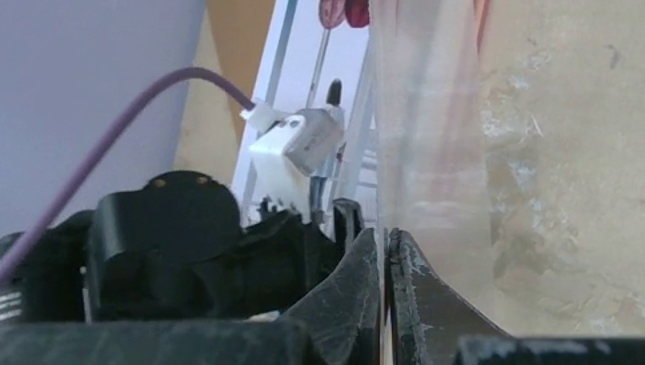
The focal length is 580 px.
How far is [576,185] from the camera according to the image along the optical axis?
15.69 inches

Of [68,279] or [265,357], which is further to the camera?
[68,279]

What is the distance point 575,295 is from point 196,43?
0.665m

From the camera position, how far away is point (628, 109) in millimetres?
372

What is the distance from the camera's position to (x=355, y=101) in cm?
58.2

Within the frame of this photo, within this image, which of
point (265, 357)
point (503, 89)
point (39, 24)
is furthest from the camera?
point (39, 24)

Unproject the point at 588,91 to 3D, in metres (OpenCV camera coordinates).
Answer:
(0.193, -0.066, 0.396)

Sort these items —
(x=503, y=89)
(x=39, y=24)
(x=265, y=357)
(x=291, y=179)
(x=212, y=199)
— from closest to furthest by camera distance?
(x=265, y=357), (x=212, y=199), (x=291, y=179), (x=503, y=89), (x=39, y=24)

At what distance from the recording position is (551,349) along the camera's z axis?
1.26 inches

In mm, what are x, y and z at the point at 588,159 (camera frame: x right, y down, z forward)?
(190, -16, 393)

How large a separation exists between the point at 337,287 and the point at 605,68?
36.1 cm

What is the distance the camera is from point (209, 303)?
1.131ft

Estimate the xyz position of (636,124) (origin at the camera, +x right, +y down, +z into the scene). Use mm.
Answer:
(213, -39, 368)

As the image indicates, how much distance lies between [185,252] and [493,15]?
1.044ft

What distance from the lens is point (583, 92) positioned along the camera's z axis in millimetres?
399

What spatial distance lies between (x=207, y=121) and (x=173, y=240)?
0.530m

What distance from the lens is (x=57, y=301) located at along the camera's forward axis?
0.331 metres

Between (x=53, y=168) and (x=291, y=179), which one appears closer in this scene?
(x=291, y=179)

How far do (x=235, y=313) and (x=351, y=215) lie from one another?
0.095 m

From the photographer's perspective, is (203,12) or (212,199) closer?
(212,199)

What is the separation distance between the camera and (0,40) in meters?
0.726

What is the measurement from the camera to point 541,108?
42.4cm

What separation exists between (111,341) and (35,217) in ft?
2.730
